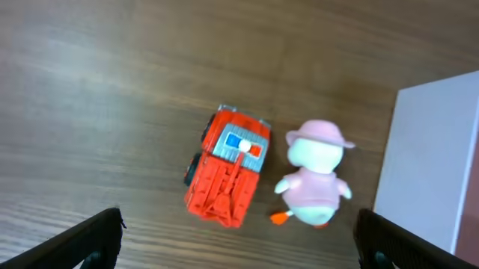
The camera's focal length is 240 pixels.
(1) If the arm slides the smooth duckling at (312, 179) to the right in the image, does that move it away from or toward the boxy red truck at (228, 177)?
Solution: Away from
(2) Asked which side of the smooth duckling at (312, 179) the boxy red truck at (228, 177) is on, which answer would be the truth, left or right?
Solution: Left
